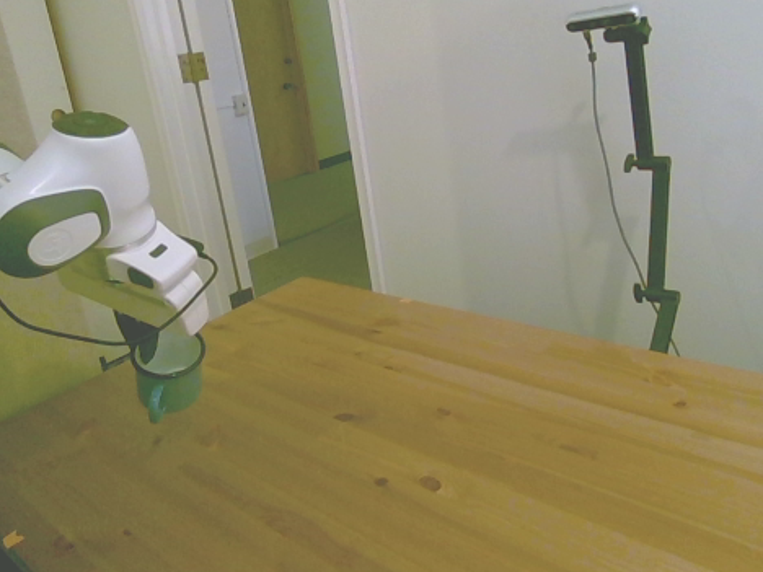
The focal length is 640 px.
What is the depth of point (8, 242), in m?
0.568
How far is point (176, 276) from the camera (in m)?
0.697
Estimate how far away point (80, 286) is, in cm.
77.3
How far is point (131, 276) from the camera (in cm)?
69.0
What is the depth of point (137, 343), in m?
0.801
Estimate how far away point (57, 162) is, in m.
0.601
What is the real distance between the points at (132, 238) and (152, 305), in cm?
9.2
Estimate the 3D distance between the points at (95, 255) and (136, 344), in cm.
17.3
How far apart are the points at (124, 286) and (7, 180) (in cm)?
19.4
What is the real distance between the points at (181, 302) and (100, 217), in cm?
13.6
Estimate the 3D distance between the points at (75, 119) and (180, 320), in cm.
24.1
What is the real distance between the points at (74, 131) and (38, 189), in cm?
6.5
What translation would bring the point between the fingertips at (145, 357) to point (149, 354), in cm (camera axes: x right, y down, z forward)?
0.9, -0.7, -1.2
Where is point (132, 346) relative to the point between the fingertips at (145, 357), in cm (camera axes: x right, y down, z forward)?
-0.7, -2.0, -2.3
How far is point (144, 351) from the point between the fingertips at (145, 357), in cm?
3.3
